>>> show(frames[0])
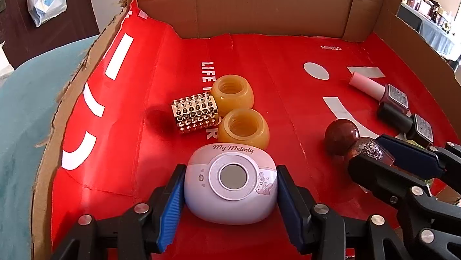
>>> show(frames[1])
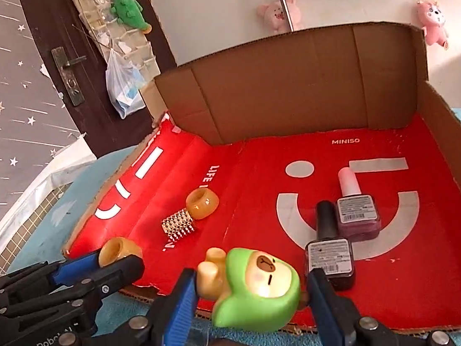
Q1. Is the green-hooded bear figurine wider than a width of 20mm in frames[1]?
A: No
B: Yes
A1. B

